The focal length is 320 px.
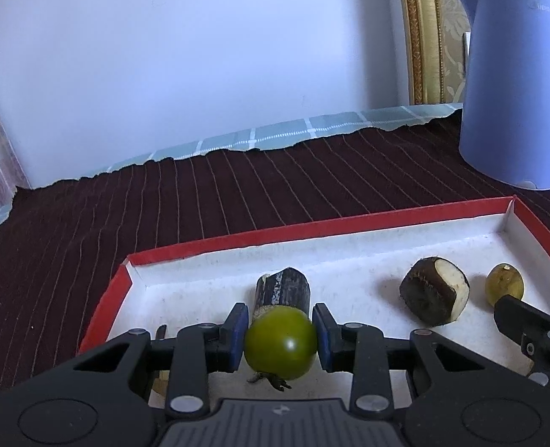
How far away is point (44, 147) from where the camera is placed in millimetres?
795

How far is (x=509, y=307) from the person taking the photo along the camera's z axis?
4.66 inches

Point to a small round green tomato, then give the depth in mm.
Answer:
(281,343), 115 mm

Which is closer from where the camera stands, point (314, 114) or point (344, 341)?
point (344, 341)

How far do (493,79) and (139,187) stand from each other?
449 mm

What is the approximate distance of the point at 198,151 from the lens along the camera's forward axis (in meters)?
0.481

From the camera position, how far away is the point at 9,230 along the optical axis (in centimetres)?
40.6

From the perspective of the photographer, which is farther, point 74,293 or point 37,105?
point 37,105

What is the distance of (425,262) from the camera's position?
16.1cm

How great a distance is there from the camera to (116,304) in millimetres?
200

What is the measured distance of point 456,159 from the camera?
0.328 m

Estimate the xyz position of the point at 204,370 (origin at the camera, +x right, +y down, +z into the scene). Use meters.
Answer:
(-0.018, 0.037, 0.073)

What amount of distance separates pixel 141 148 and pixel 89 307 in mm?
659

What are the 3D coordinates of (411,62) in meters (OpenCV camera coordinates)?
(0.269, -0.321, 0.529)

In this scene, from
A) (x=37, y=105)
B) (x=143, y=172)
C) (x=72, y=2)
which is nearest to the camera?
(x=143, y=172)

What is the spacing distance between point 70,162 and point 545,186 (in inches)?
43.58

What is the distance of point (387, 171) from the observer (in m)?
0.325

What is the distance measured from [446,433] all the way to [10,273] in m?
0.460
